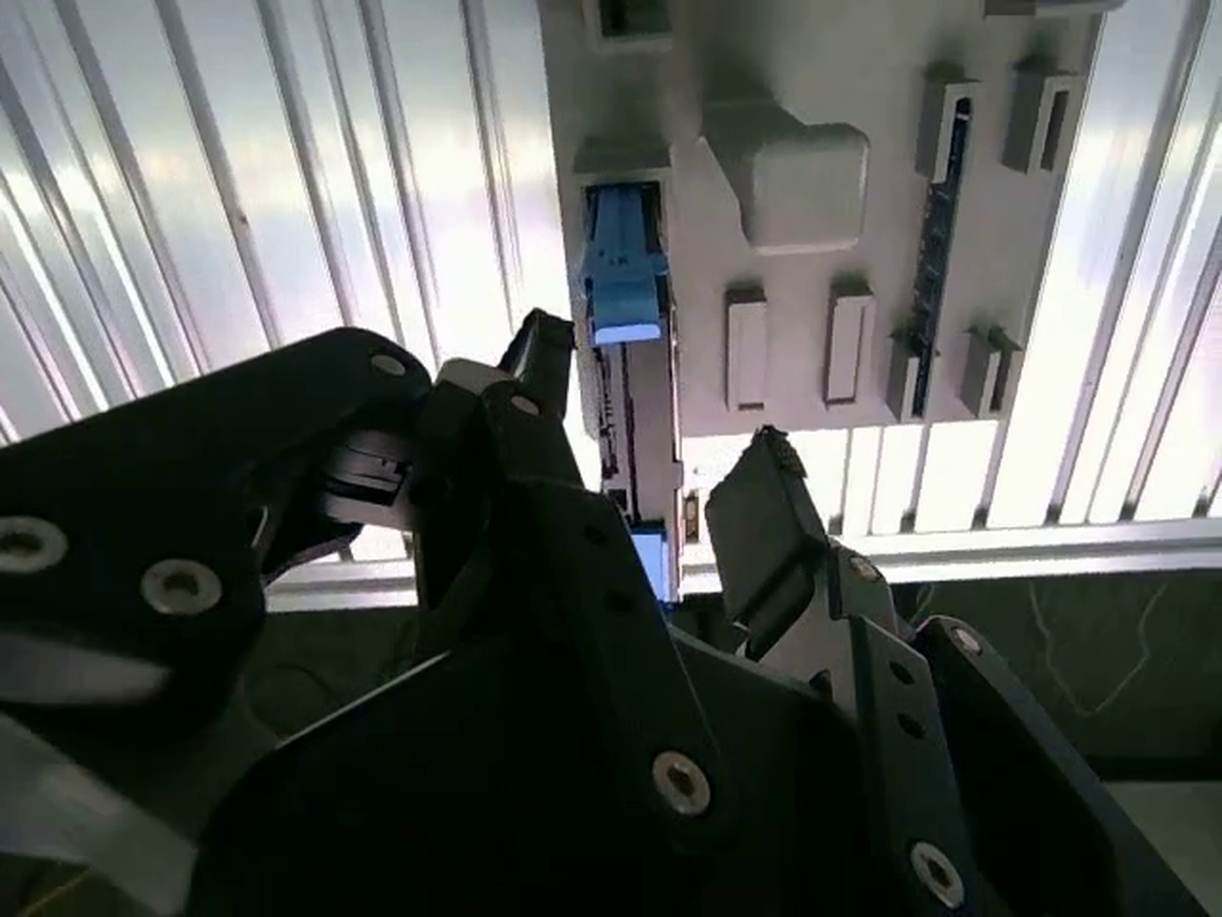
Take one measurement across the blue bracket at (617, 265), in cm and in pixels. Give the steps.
Real span ≈ 2.4 cm
Opposite edges: (583, 265), (667, 265)
Apparent span = 667 - 583 = 84 px
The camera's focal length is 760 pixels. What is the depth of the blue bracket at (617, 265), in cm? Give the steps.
Distance = focal length * real span / apparent span = 760 * 2.4 / 84 = 21.7 cm
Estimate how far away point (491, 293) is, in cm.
35.5
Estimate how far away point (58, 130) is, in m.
0.32
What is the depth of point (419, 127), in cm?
31.6
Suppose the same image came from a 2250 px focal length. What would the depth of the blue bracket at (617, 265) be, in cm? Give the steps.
Distance = focal length * real span / apparent span = 2250 * 2.4 / 84 = 64.3 cm
